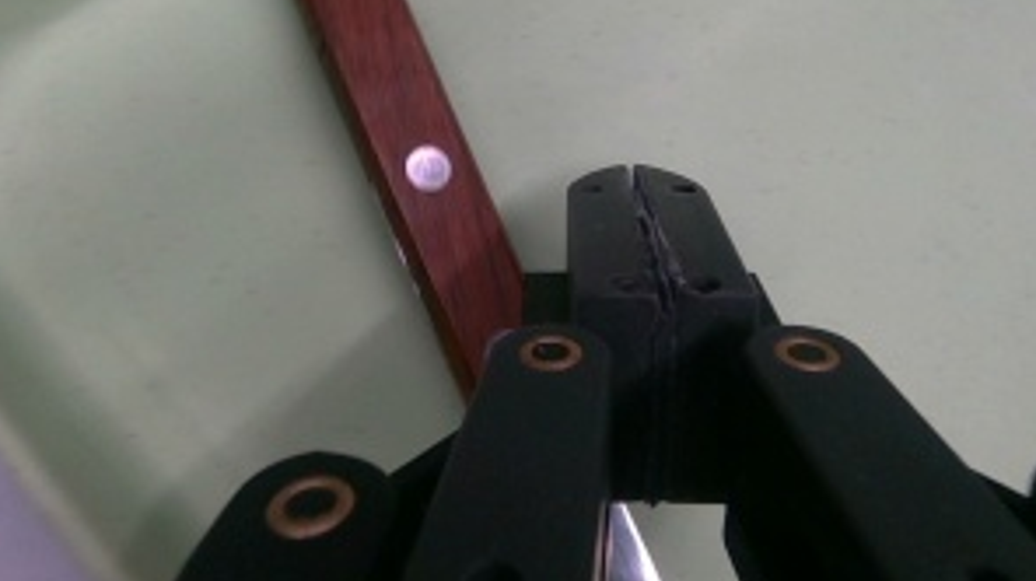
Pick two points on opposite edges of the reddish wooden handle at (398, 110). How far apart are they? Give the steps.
Real size ≈ 1.4 cm
Edges: (353, 130), (443, 91)
Apparent size = sqrt((443 - 353)^2 + (130 - 91)^2) = 98 px
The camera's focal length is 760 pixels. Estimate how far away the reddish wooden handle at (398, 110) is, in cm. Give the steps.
Distance from the camera = focal length * real size / apparent size = 760 * 1.4 / 98 = 10.9 cm
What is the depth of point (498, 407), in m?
0.062
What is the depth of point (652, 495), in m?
0.078
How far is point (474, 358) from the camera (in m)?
0.091
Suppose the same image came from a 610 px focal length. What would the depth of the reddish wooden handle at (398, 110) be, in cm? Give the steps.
Distance from the camera = focal length * real size / apparent size = 610 * 1.4 / 98 = 8.7 cm
